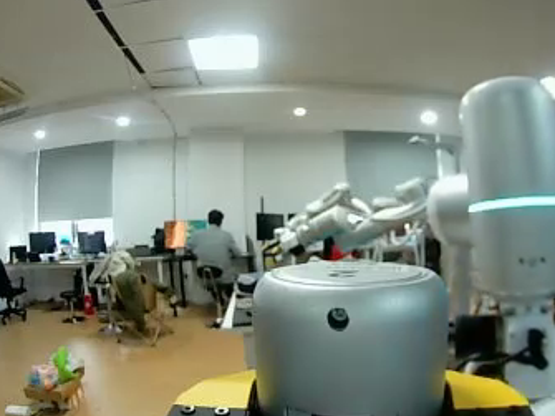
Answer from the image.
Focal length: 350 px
How far is the silver cylindrical probe at [350, 312] from me, looking through this camera in m?
Estimated at 0.07 m.
Measure how far the silver cylindrical probe at [350, 312] and the surface at [458, 67] are from each other. I need it in m.
Just about 3.76 m.
Compute the norm of the vector from the surface at [196, 249] to the surface at [415, 100]. I need it in m.
About 3.19 m, straight-line.
Tell which is farther away: the surface at [415, 100] or the surface at [476, 324].
Farther: the surface at [415, 100]
Distance of the surface at [458, 67] from the lens in m?
The surface at [458, 67] sits about 3.04 m away.
Work out how far the surface at [196, 249] is from the camera's viewpoint. I need it in m.
I'd say 4.20 m.
distance from the surface at [125, 2] to the surface at [540, 116] in m?
About 2.60 m.
Which one is deeper in the image, the surface at [540, 116] or the surface at [125, 2]?
The surface at [125, 2] is further away.
